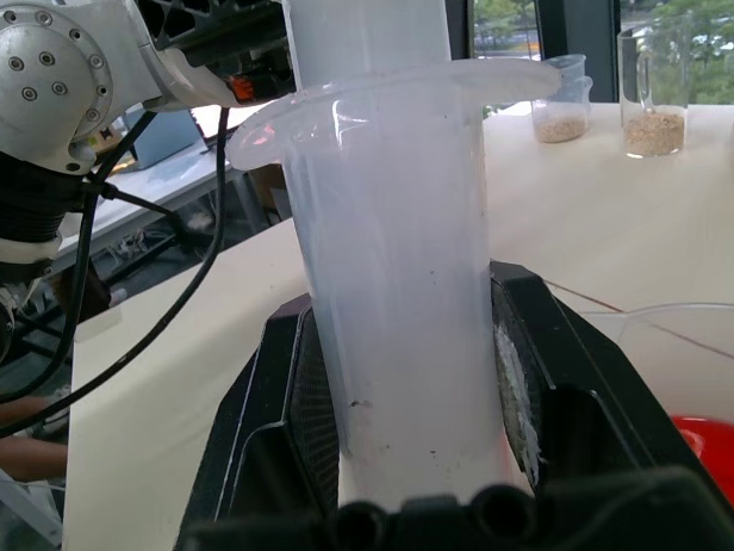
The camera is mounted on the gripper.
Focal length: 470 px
The z-distance from the camera to the spot at pixel (298,450) is 2.5 in.
Along the camera's viewing axis, the spot at pixel (287,16) is 3.3 in out.
The spot at pixel (515,416) has a depth from the camera of 3.0 in.
The distance from the camera to the spot at pixel (354,251) is 3.0 in.
